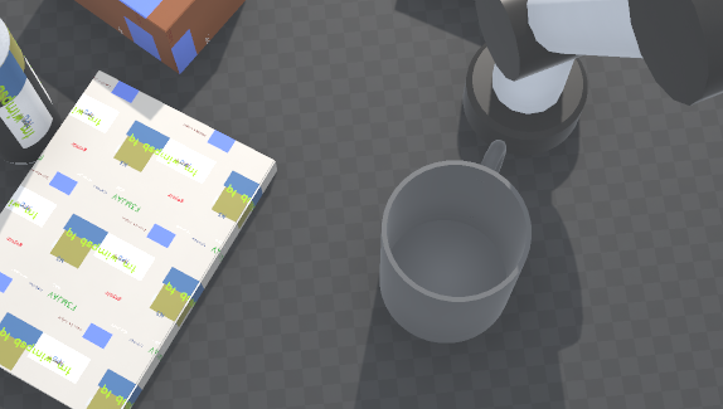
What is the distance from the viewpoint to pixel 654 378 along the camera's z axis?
2.453 feet

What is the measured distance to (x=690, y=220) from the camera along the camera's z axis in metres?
0.786

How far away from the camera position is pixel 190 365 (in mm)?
752

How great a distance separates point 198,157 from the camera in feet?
2.573

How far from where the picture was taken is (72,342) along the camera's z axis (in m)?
0.739

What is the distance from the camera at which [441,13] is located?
84.3 centimetres

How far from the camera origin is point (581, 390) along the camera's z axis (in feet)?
2.444

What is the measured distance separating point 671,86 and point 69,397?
0.438 metres

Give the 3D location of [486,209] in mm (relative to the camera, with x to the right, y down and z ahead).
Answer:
(82, 3, 738)

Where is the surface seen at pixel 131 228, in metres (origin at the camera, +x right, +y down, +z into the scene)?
(-0.156, 0.016, 0.766)

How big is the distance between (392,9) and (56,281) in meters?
0.313

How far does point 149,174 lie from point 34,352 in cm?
14.3

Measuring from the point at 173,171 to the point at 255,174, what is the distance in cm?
5.6

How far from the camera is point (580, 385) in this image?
2.448ft

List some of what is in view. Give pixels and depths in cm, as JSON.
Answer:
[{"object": "mug", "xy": [452, 247], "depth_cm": 77.5}, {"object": "book", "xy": [103, 249], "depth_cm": 76.1}]
